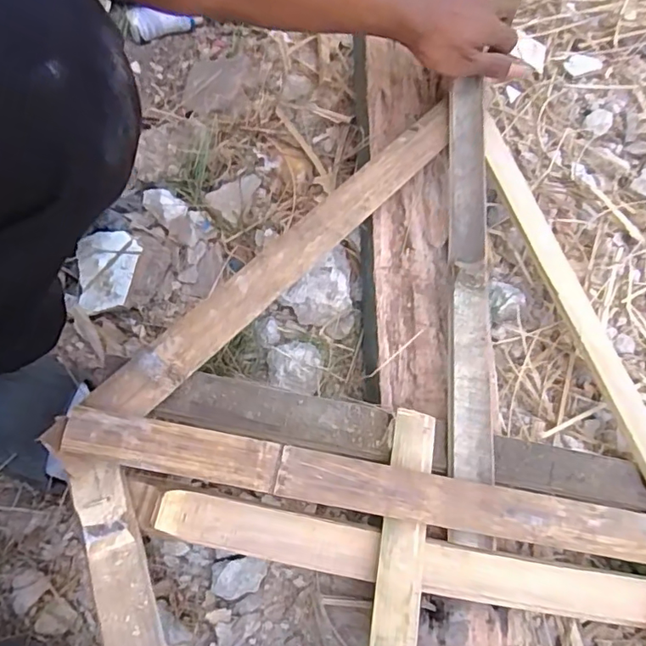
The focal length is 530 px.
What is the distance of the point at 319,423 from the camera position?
1.344 ft

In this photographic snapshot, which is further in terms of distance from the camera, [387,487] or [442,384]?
[442,384]

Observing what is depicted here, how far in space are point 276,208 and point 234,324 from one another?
210 millimetres

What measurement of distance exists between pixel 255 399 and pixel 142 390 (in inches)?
3.28

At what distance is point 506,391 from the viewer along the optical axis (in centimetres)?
51.1

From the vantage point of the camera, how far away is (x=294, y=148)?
60.2cm

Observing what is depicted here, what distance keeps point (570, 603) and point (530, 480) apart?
9.1 cm

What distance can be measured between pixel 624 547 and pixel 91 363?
1.585 ft

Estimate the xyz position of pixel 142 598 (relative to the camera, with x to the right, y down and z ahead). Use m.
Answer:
(-0.117, 0.179, 0.340)

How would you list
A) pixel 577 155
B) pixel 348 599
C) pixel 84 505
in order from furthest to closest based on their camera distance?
1. pixel 577 155
2. pixel 348 599
3. pixel 84 505

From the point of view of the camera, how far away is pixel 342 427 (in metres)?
0.412

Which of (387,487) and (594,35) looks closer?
(387,487)

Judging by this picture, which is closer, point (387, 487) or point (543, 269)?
point (387, 487)

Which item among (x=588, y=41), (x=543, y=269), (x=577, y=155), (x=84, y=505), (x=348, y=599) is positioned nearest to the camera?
(x=84, y=505)

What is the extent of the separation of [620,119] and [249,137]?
1.461 feet

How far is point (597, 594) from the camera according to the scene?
1.289ft

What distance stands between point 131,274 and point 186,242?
6.4 cm

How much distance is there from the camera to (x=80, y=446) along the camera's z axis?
34.9 centimetres

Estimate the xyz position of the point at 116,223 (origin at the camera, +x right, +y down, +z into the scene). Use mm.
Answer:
(-208, -100, 539)

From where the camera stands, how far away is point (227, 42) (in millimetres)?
684

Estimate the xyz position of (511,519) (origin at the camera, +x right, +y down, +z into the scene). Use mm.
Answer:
(137, 143, 378)

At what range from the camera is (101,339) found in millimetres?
518

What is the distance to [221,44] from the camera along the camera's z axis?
2.221 ft
